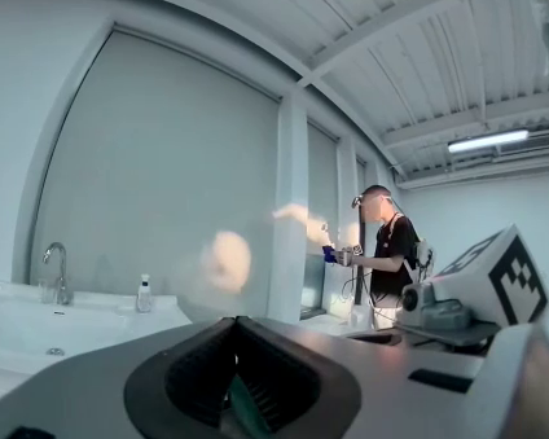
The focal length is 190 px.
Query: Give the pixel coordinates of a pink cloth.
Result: I can't answer that: there isn't a pink cloth in the photo.
